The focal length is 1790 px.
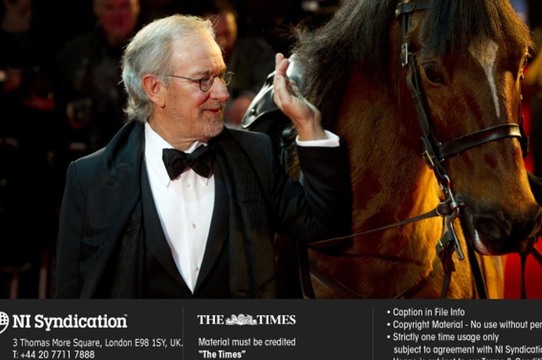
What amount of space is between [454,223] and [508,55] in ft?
3.62

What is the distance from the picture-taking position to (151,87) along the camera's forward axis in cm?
577

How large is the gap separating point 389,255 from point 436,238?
272mm

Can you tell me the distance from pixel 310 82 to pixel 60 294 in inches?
49.4

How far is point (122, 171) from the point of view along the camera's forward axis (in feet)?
18.6

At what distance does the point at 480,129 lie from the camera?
5222 mm

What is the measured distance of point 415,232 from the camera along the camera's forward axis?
6.10m

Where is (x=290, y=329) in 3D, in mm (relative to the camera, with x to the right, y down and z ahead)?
(63, 481, 5735)

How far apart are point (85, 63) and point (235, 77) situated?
115cm

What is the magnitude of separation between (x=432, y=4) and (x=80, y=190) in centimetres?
125

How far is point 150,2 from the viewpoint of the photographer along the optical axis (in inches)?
493

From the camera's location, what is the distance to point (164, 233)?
18.6 feet

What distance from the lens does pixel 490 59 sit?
5264 mm

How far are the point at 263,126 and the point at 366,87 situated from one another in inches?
38.3

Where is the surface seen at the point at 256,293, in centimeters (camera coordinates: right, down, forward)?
(-5, 36, 570)

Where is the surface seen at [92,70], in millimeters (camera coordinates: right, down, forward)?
(-1157, -714, 11617)

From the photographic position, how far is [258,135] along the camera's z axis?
20.1ft

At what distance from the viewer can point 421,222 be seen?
20.1ft
